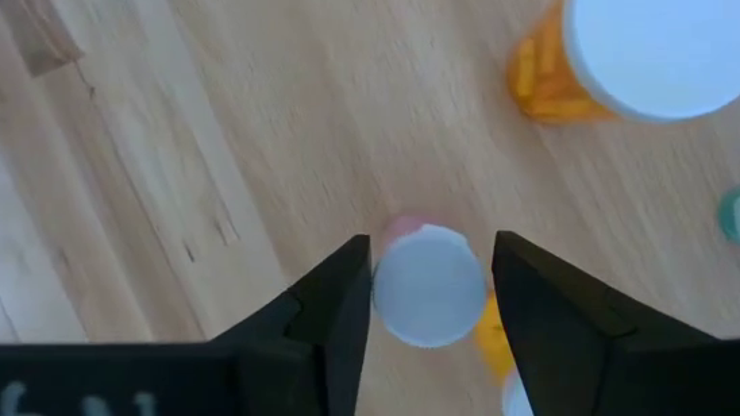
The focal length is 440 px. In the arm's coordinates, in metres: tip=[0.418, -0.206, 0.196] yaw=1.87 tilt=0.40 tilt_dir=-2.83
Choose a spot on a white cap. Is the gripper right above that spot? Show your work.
White cap: at (673, 11)
Going straight down, the gripper lands at: (435, 252)
Gap right in the picture ≈ 0.050 m
Gap up in the picture ≈ 0.054 m
Picture right, in the arm's axes = (cos(yaw), sin(yaw)) = (cos(1.87), sin(1.87)) = (-0.295, 0.956)
Picture up, in the arm's axes = (-sin(yaw), cos(yaw)) = (-0.956, -0.295)
Move = gap right · picture right + gap up · picture up = 0.050 · (-0.295, 0.956) + 0.054 · (-0.956, -0.295) = (-0.066, 0.032) m
Goal = tip + move = (0.418, -0.206) + (-0.066, 0.032) = (0.352, -0.174) m
Length of the move = √((-0.066)² + 0.032²) = 0.073 m
Lined up (within 0.02 m)? 0.073 ≥ 0.02, so no
